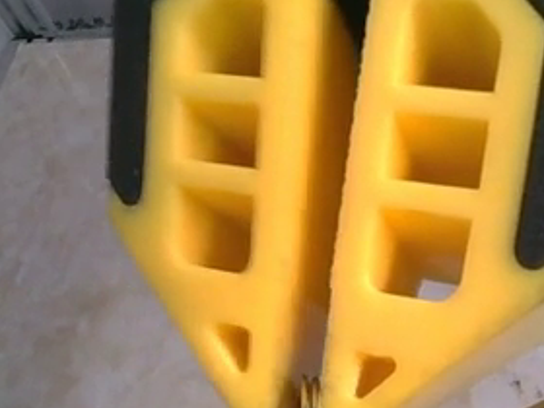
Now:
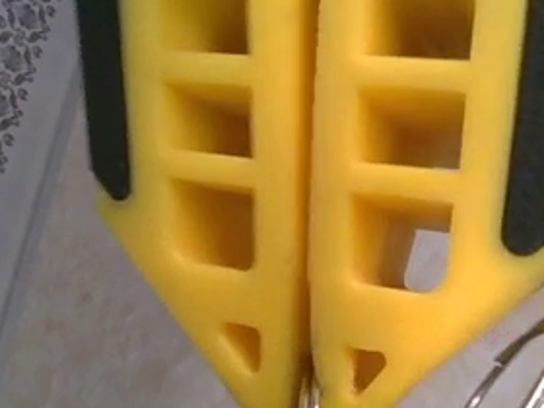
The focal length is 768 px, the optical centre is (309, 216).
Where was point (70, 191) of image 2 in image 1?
out of view
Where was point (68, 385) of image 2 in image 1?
out of view
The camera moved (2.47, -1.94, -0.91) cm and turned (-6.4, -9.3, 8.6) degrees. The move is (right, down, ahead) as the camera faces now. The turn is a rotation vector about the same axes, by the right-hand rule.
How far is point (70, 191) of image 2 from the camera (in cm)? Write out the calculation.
In image 1: out of view, so can't triangulate
Estimated depth ≈ 82.4 cm
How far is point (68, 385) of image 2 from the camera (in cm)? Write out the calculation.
In image 1: out of view, so can't triangulate
Estimated depth ≈ 70.6 cm
